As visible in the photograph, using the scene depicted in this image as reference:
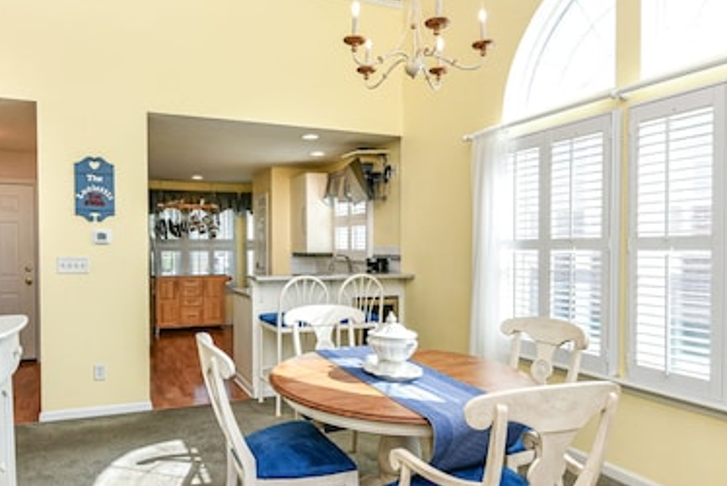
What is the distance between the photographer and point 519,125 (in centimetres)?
337

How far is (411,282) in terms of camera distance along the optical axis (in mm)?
4628

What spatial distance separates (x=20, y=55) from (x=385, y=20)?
119 inches

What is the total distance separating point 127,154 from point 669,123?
342cm

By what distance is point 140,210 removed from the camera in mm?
3733

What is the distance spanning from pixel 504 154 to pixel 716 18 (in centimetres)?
129

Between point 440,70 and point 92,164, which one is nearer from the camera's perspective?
point 440,70

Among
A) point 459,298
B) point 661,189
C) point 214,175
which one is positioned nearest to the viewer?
point 661,189

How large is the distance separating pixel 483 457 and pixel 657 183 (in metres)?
1.66

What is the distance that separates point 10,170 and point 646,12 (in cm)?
591

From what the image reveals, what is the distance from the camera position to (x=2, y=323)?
2.08 meters

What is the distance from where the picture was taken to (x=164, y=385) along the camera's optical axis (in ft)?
14.9

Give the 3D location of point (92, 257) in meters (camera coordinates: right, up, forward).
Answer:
(-2.01, -0.10, 3.62)

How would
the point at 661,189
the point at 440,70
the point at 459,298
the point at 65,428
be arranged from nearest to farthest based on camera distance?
the point at 440,70 < the point at 661,189 < the point at 65,428 < the point at 459,298

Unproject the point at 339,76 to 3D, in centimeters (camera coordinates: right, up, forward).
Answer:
(-23, 148, 445)

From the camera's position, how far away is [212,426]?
3.52 m

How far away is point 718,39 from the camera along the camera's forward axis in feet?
8.39

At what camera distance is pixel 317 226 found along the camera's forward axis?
6006 mm

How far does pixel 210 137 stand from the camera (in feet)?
15.5

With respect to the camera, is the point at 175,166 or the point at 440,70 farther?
the point at 175,166

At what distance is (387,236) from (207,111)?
2.11 m

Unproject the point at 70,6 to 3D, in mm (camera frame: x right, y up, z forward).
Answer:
(-2149, 1732, 3441)
